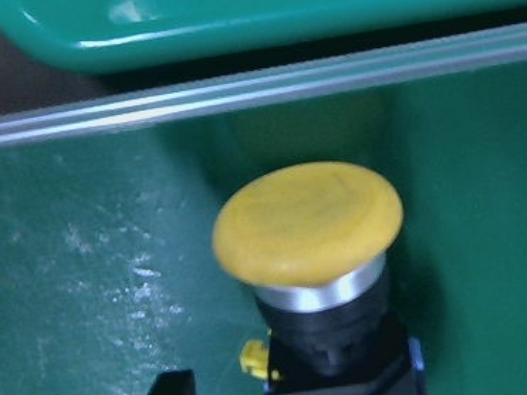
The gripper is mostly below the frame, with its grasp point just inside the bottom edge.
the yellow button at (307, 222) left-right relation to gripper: left
